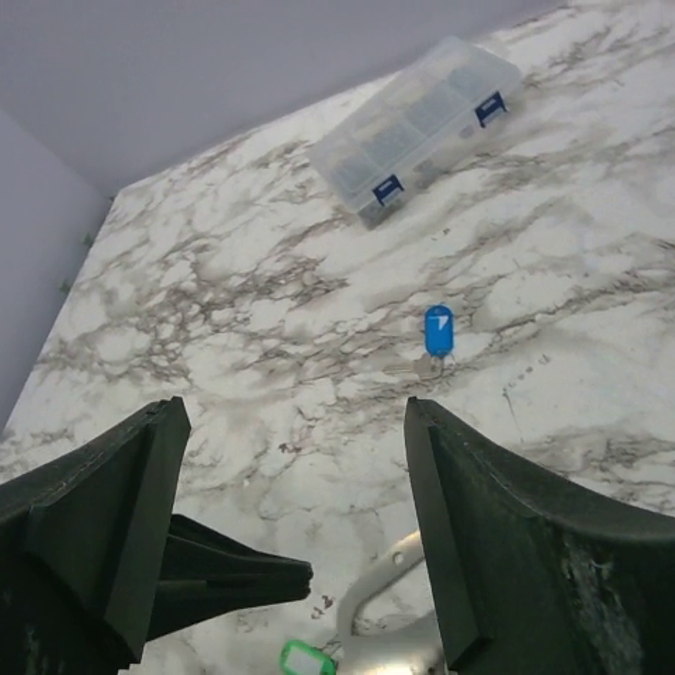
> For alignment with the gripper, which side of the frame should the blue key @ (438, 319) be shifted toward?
left
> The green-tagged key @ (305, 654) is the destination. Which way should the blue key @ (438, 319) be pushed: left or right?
left
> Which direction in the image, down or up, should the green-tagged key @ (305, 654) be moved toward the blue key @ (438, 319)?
up
